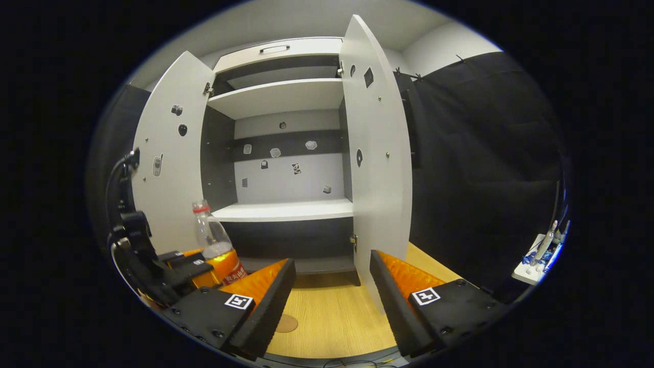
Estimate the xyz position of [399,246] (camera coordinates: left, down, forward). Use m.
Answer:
(-0.111, 0.100, 0.217)

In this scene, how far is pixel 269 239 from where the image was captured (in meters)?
0.806

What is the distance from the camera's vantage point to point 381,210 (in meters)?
0.286

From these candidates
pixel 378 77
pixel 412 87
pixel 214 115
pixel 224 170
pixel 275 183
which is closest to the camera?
pixel 378 77

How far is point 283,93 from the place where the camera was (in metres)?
0.503

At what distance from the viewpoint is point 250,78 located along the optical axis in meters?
0.522

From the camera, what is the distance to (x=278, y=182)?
0.785 metres

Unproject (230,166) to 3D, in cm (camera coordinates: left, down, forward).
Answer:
(45.9, -11.8, 66.9)

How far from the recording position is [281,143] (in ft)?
2.488

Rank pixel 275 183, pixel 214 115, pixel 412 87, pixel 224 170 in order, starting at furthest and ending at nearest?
1. pixel 412 87
2. pixel 275 183
3. pixel 224 170
4. pixel 214 115

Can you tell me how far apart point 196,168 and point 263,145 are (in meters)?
0.392

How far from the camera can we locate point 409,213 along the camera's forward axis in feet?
0.684

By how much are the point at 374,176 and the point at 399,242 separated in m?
0.153

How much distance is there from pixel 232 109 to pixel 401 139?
0.679 meters

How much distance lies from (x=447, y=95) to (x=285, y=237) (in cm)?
156.2

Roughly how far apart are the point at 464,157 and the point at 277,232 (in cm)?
128.6

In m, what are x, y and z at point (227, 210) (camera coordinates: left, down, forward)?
(0.402, 0.101, 0.566)

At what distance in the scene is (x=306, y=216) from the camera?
48.9 cm

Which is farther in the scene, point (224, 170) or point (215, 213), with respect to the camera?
point (224, 170)

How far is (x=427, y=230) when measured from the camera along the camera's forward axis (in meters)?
1.110

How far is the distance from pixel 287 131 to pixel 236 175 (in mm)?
357

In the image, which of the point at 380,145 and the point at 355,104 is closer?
the point at 380,145
